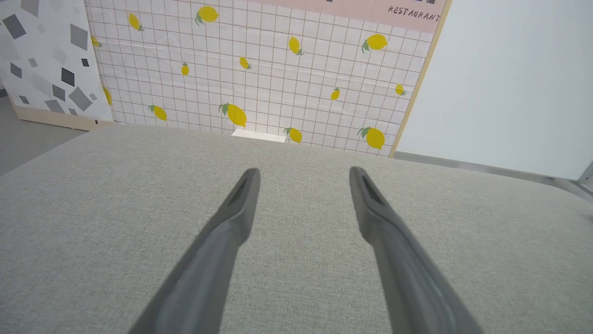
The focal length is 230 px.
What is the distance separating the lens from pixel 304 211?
284 mm

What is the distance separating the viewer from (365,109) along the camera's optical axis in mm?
887

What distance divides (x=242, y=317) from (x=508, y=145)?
55.57 inches

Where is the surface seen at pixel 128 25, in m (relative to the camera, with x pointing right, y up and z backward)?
(-0.613, 0.490, -0.804)

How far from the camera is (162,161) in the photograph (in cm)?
34.7

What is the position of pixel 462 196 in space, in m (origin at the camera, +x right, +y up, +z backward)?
(0.270, -0.060, -0.362)

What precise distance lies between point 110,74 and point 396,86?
1144 mm

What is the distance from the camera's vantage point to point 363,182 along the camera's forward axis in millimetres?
101

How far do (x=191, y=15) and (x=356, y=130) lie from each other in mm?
740

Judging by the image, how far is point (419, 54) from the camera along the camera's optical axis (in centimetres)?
78.1

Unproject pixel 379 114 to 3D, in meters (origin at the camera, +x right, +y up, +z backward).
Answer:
(0.331, 0.177, -0.893)

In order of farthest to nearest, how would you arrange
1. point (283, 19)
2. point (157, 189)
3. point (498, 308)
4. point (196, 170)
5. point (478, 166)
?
point (478, 166), point (283, 19), point (196, 170), point (157, 189), point (498, 308)

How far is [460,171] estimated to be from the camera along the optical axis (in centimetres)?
45.1

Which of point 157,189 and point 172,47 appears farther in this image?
point 172,47

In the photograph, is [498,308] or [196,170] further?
[196,170]

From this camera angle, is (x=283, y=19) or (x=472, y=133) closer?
(x=283, y=19)

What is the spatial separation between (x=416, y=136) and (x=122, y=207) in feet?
3.764

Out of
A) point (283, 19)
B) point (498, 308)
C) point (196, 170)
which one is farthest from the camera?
point (283, 19)

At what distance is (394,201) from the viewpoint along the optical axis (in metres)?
0.324

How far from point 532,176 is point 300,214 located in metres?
1.501

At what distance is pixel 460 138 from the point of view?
1.070 m

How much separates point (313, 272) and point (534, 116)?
135.1 centimetres

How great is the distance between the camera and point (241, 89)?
89.5 cm
